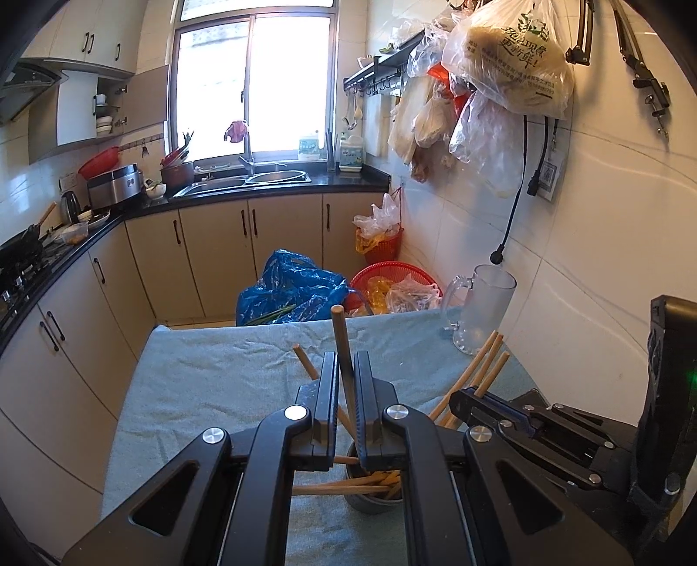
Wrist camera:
Along the optical axis, what's the offset from the spot at 130,260 to the spot at 296,96? Report lengths in inches. -> 12.6 in
What distance is the metal cup at pixel 374,496 from the camera at? Report lengths in inches. -> 7.2 in
Is the spot at 316,345 farther from the camera than the spot at 420,405, or is it the other way around? -> The spot at 316,345
